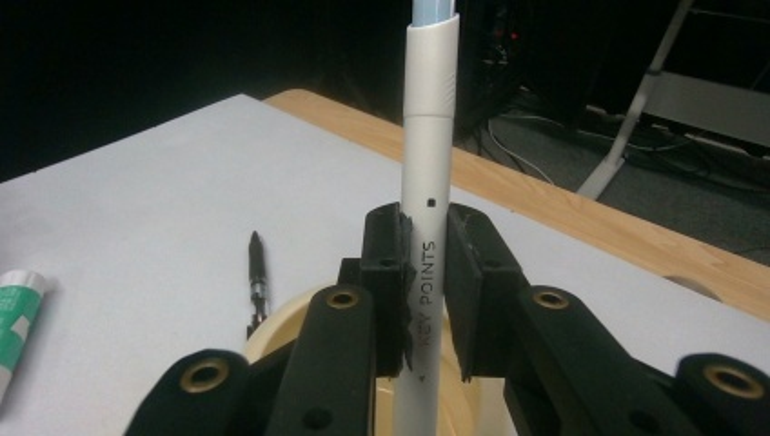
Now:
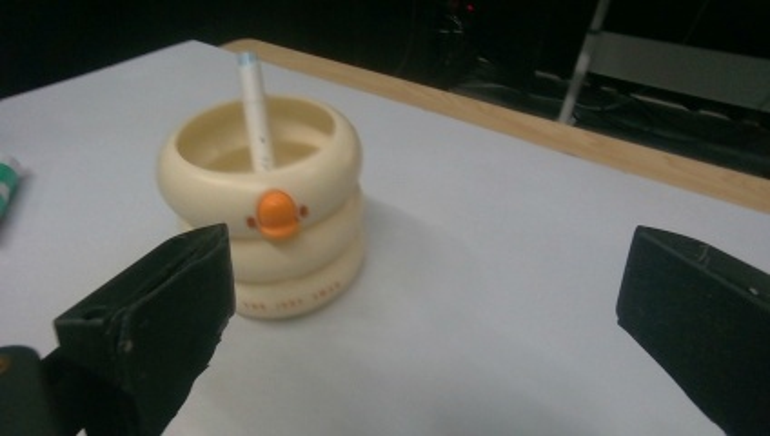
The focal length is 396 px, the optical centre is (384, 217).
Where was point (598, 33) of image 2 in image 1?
[658, 74]
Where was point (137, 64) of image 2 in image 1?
[181, 125]
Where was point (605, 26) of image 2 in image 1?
[667, 64]
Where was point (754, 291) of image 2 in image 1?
on the gripper
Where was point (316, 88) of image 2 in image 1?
[381, 170]
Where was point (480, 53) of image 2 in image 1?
[523, 83]
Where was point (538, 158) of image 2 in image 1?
[662, 299]
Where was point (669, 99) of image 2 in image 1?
[728, 142]
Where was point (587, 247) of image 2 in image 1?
out of view
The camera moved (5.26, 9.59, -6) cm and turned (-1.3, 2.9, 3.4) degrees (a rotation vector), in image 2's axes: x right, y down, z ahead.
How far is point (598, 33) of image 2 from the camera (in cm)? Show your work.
In image 1: (658, 74)
Lens distortion: small
With the camera's turn undone = (658, 74) rotated by (1.3, -2.9, -3.4) degrees = (623, 53)
Parallax in x = 623 − 598 = 25 px
Pixels from centre = 623 − 384 = 239 px
Depth = (focal length × move right − pixels from centre × move ahead) ÷ parallax = (396 × 5.26 − 239 × (-6)) ÷ 25 = (2082.96 − (-1434)) ÷ 25 = 3516.96 ÷ 25 = 140.7 cm
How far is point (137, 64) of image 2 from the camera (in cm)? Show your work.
In image 1: (181, 125)
Lens distortion: small
With the camera's turn undone = (181, 125) rotated by (1.3, -2.9, -3.4) degrees = (148, 126)
Parallax in y = 126 − 64 = 62 px
Pixels from centre = 126 − 217 = -91 px
Depth = (focal length × move down − pixels from centre × move ahead) ÷ parallax = (396 × 9.59 − (-91) × (-6)) ÷ 62 = (3797.64 − 546) ÷ 62 = 3251.64 ÷ 62 = 52.4 cm
